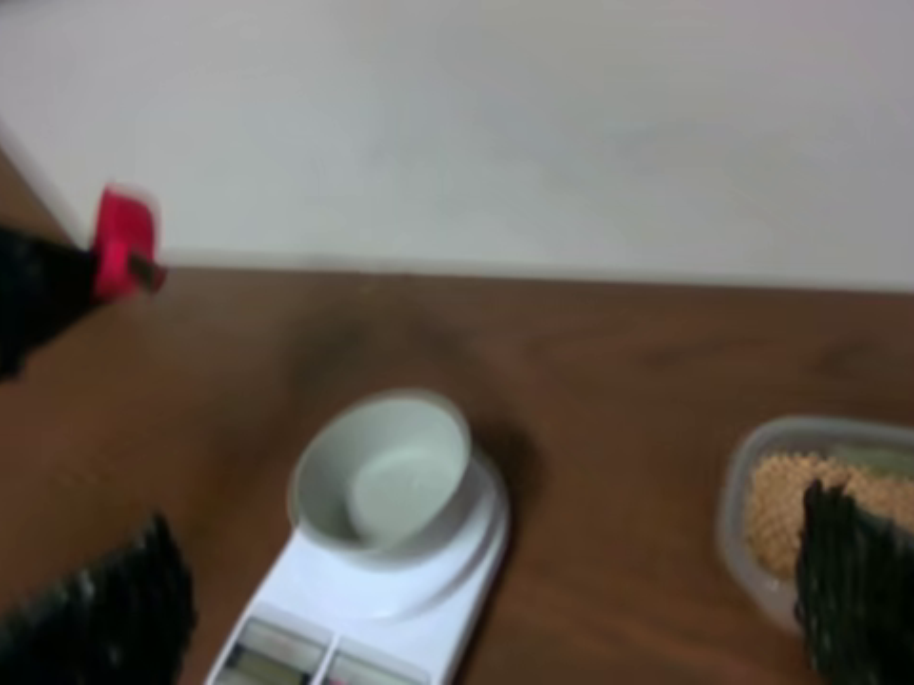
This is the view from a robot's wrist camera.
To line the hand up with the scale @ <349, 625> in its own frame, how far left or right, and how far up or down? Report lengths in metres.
Shift 0.081 metres to the left and 0.252 metres down.
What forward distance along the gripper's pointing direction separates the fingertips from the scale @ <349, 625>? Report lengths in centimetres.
20.4 centimetres in the pointing direction.
